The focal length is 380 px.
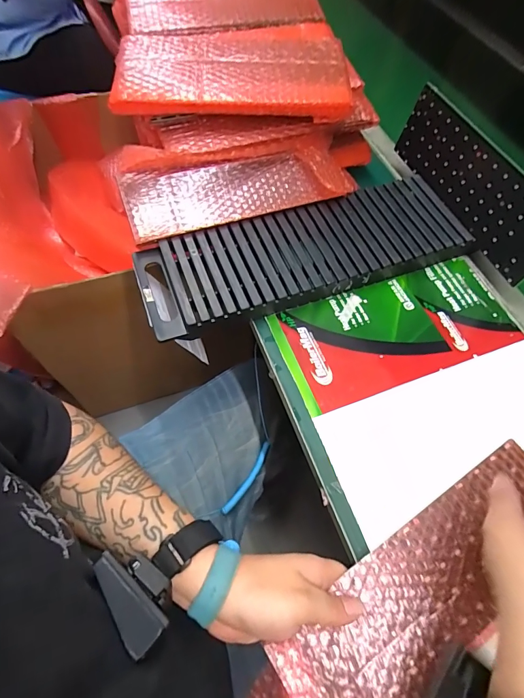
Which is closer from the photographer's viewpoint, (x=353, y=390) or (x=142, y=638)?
(x=142, y=638)

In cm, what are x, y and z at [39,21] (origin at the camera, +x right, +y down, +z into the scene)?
(-59.2, -87.3, 101.0)

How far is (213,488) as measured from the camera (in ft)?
1.722

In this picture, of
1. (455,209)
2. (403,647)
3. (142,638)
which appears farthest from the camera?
(455,209)

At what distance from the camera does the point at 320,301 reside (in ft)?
1.560

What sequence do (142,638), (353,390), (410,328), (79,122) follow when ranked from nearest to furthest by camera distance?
(142,638) < (353,390) < (410,328) < (79,122)

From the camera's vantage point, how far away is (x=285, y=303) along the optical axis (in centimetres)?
45.2

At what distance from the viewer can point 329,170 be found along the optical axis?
0.518m

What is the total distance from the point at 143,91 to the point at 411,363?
448 mm

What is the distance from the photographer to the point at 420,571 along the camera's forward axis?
32.4 cm

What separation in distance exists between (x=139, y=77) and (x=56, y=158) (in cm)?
77.2

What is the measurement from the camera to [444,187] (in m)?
0.520

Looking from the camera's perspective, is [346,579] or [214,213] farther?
[214,213]

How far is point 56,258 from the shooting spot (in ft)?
2.771

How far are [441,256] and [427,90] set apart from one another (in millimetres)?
227

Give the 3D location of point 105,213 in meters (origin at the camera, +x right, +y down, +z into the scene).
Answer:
(-0.418, -0.364, 1.015)

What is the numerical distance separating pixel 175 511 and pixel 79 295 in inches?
19.73

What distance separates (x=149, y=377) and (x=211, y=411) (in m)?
0.345

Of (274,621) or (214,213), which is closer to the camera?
(274,621)

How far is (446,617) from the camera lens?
308mm

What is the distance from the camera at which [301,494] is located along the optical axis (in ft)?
3.145

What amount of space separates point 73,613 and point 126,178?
44.9cm

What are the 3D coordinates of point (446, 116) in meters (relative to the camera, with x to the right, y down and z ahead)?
(0.241, -0.303, 0.495)
